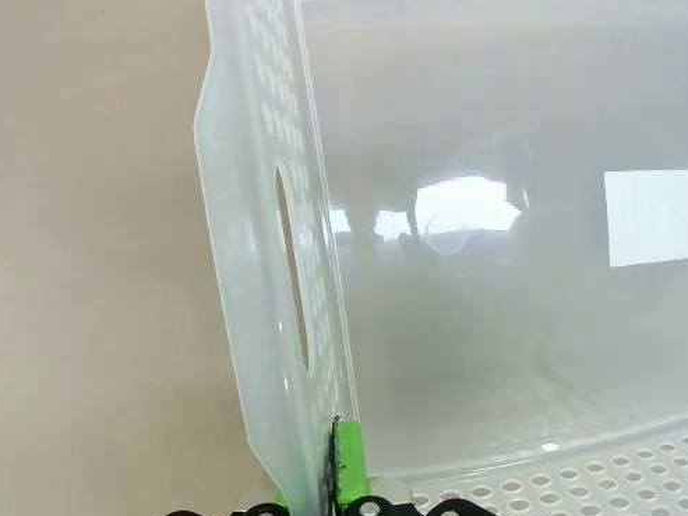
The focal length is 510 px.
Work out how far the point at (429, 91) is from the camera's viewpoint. It's 178 mm away.
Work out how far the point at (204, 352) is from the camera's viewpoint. It's 204 mm away.
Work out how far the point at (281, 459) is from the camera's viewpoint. It's 97 mm away.
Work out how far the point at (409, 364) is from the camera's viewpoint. It's 192 mm away.
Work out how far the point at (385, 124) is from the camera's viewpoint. It's 180 mm away.
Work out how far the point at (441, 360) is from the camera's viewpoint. It's 191 mm away.
